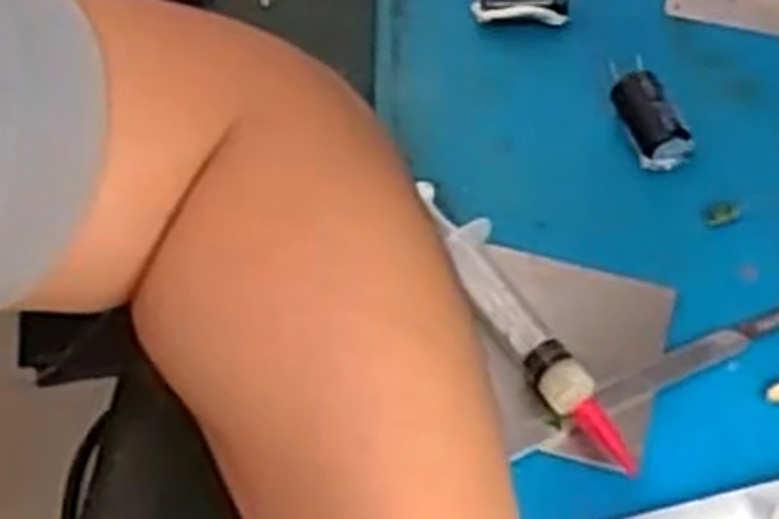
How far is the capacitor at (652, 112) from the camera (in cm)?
44.6
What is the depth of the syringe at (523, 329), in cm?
37.9
